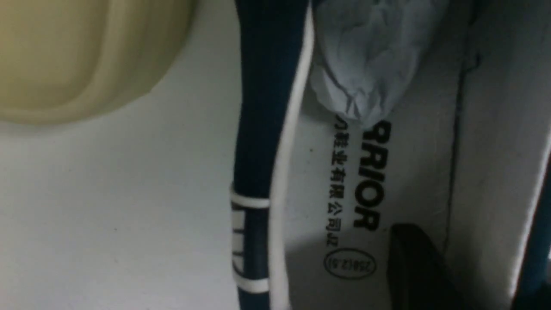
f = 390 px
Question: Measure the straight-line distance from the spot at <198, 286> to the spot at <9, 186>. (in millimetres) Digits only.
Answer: 89

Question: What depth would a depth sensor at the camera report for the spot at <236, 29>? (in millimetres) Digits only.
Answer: 137

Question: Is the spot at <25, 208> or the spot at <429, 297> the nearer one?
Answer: spot at <429, 297>

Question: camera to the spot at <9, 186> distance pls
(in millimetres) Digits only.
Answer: 163

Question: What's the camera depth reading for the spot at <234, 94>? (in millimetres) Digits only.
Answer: 143

